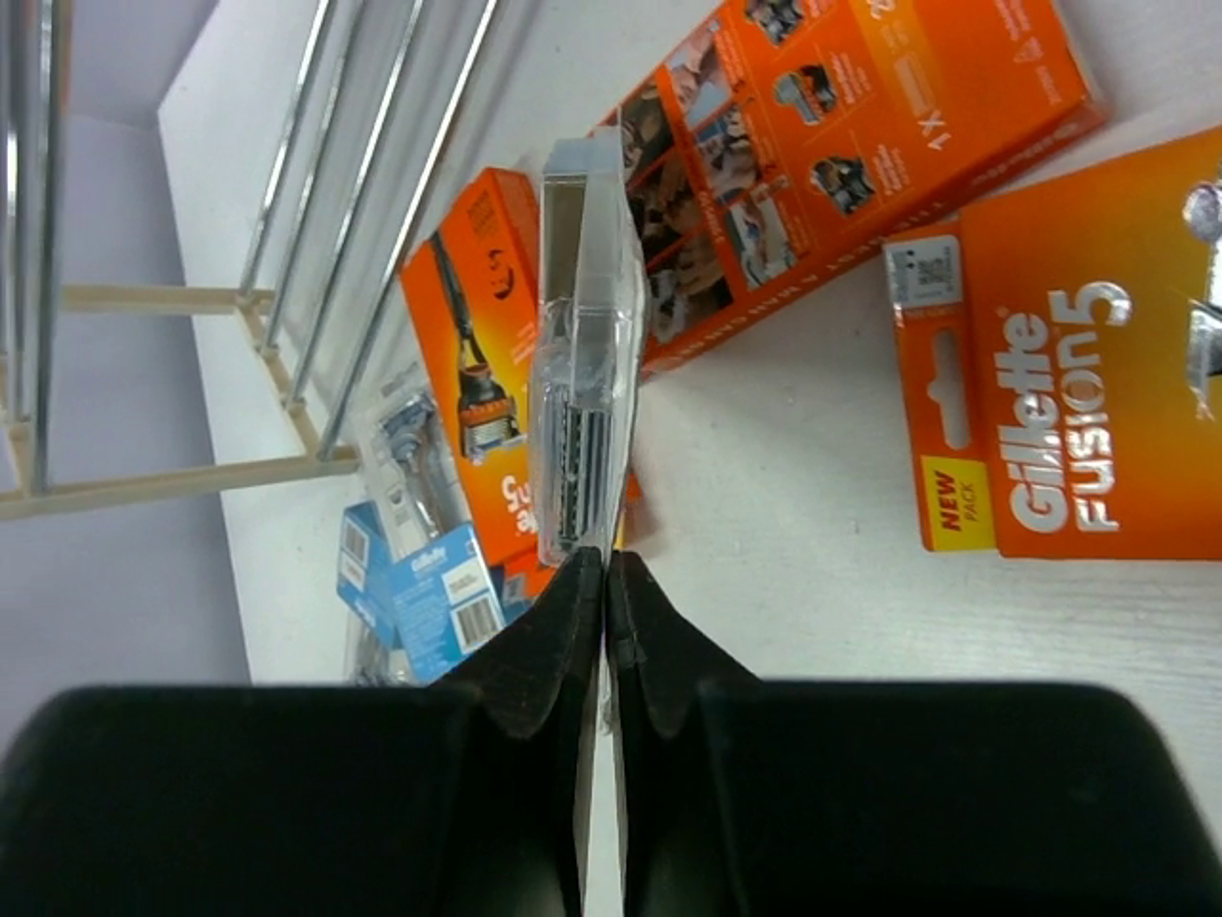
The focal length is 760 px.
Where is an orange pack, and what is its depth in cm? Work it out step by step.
Position in the image: (1089, 319)
Endpoints: (1053, 180), (1053, 556)
Apparent span = 556 − 180 = 376 px
Real span ≈ 9.8 cm
Depth = focal length × real span ÷ apparent span = 760 × 9.8 ÷ 376 = 19.8 cm
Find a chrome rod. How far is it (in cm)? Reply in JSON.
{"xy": [405, 239], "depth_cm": 44.6}
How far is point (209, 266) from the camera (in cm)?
71.5
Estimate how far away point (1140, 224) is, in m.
0.178
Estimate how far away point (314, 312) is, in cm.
51.8
